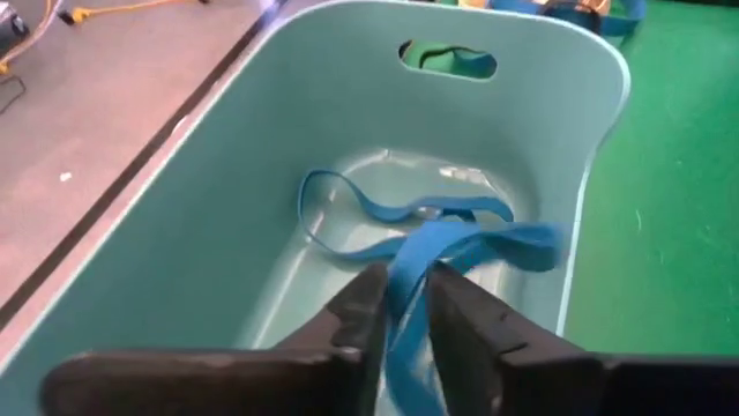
The lateral and vertical move bringing the gripper in line with the teal basket seen at [206, 276] is 0.101 m left and 0.047 m down.
The axial distance from the jaws to the teal basket seen at [206, 276] is 0.081 m.
